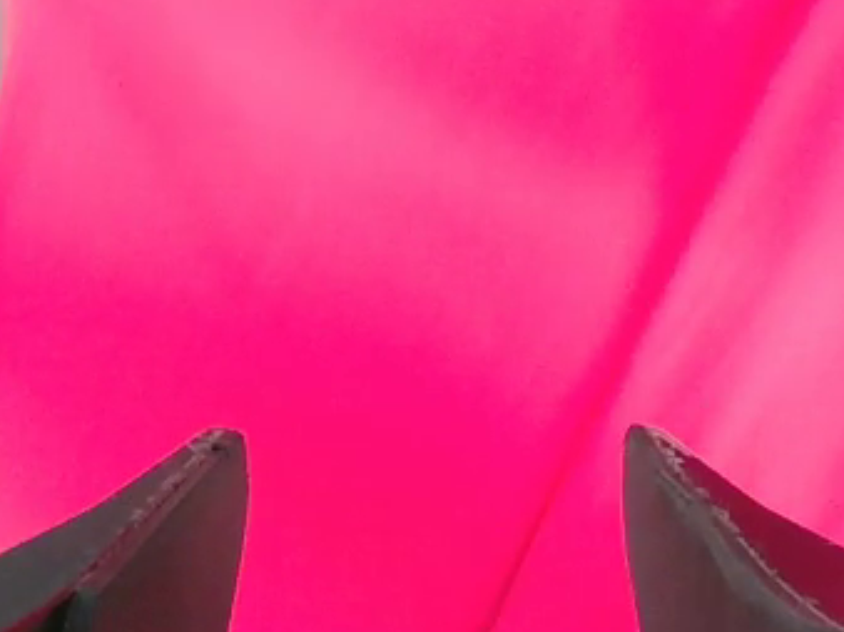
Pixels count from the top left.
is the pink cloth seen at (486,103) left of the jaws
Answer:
no
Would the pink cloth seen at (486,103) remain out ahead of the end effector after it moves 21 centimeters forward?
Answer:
no
